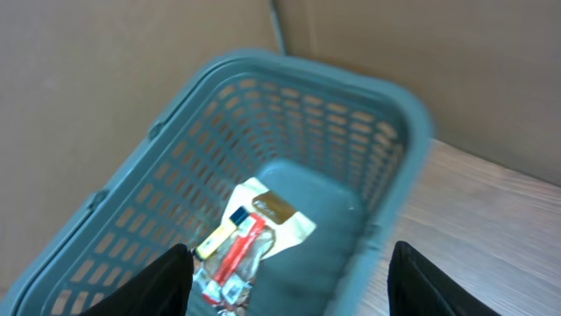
Query: Depth reading at the spot at pixel x=376, y=70? Tell me briefly.
Result: Estimated at 566 mm.
Query: How far is the spot at pixel x=471, y=135 from me, looking through this camera? Tell me briefly.
Result: Estimated at 530 mm.
Query: Which one is farther, camera-wise: the spot at pixel x=521, y=180 or the spot at pixel x=121, y=172? Tell me briefly.
Result: It would be the spot at pixel x=521, y=180.
Query: Any idea how far the spot at pixel x=371, y=237 is from the spot at pixel x=16, y=253? Tell me briefly.
Result: Close to 477 mm.
Query: From this vantage point, how far off is the spot at pixel x=163, y=226? Tell me briefly.
Result: Somewhere near 413 mm.
Query: From the camera, how far is the spot at pixel x=371, y=237? Tell me briefly.
Result: About 238 mm from the camera.
Query: What's the length of the vector from the spot at pixel x=471, y=135 to the spot at pixel x=163, y=226? Tell me briefly.
Result: Roughly 559 mm.
